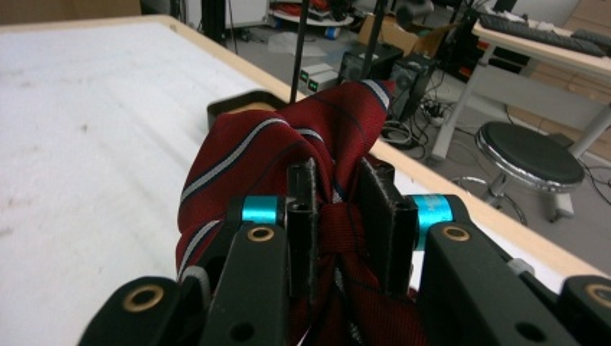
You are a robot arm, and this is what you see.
- How much farther off is point column 68, row 15 than point column 143, row 264? (in millimeters) Leave out the unit.
= 1379
- How much farther off is point column 572, row 111 than point column 46, row 202? (in millimeters) Leave out the unit.
= 1189
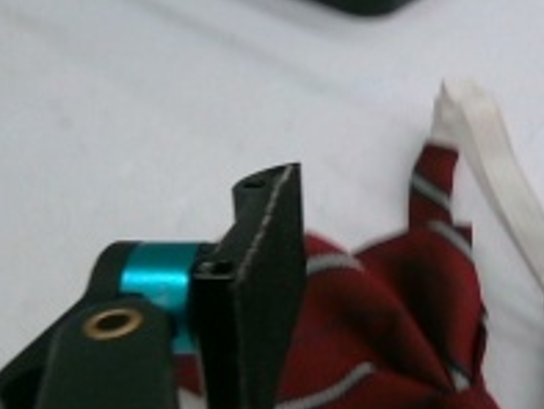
- How much farther off is point column 208, row 134 than point column 288, row 377? (in millimeters) Leave out the unit.
= 86
- How much farther off is point column 211, row 136 than point column 106, row 341? (in millimeters) Leave out the unit.
= 171
